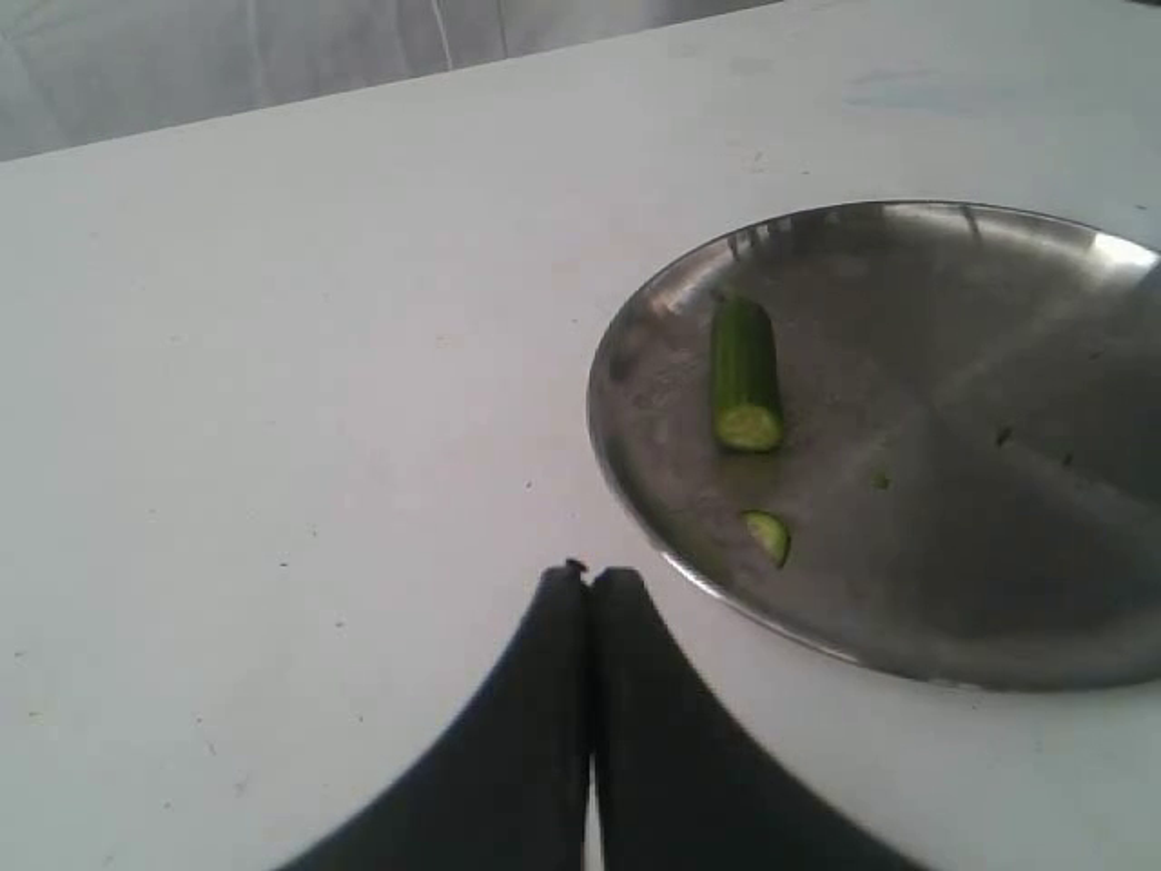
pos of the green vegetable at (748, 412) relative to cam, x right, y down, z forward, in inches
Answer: (2.4, 0.3, 12.6)
